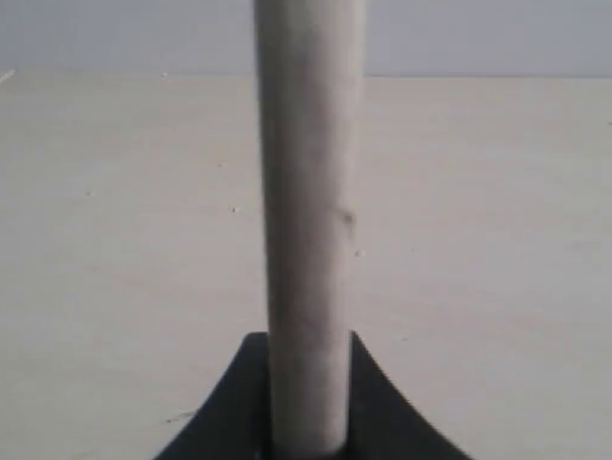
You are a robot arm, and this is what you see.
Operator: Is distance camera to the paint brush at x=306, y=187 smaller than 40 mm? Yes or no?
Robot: No
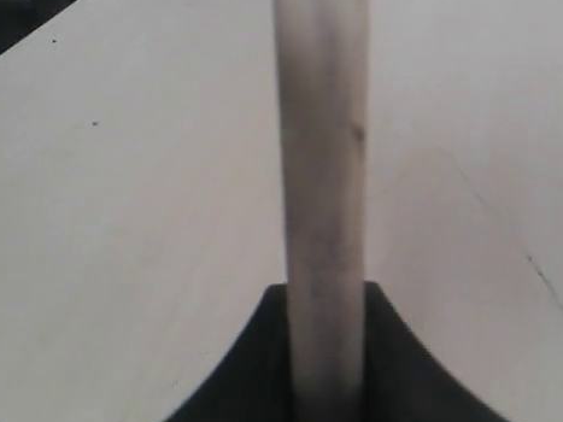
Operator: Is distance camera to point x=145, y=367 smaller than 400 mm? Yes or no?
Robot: Yes
